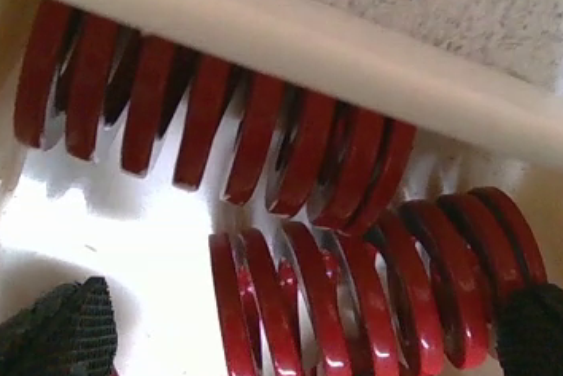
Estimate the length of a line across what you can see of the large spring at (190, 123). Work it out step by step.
Physical span ≈ 5.5 cm
Opposite edges: (23, 66), (393, 194)
Span in the image = √((393 - 23)² + (194 - 66)²) = 392 px
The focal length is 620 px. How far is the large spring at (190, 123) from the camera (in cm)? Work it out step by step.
Distance from the camera = focal length × physical span / span in the image = 620 × 5.5 / 392 = 8.7 cm
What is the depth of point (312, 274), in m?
0.10
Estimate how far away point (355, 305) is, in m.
0.10
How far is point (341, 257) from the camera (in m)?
0.10
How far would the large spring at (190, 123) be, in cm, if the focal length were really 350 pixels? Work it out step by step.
Distance from the camera = focal length × physical span / span in the image = 350 × 5.5 / 392 = 4.9 cm
